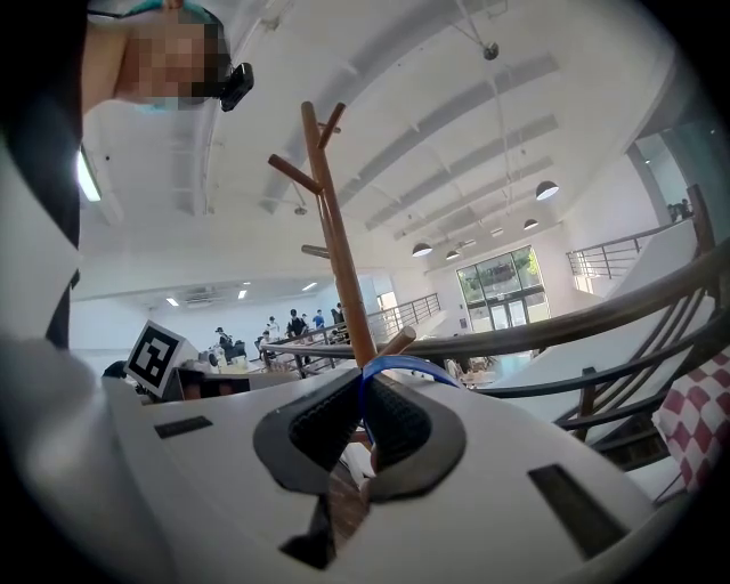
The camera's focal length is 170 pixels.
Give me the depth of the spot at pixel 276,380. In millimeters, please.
Around 157 millimeters.
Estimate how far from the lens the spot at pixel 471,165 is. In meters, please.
Depth: 2.970 meters.
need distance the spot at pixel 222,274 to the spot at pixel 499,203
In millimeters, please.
Close to 7077 millimeters.
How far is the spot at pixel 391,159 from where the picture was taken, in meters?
About 2.806 meters.
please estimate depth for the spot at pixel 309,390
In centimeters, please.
Looks like 7.8 centimeters.
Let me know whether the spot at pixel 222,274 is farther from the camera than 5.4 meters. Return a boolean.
false
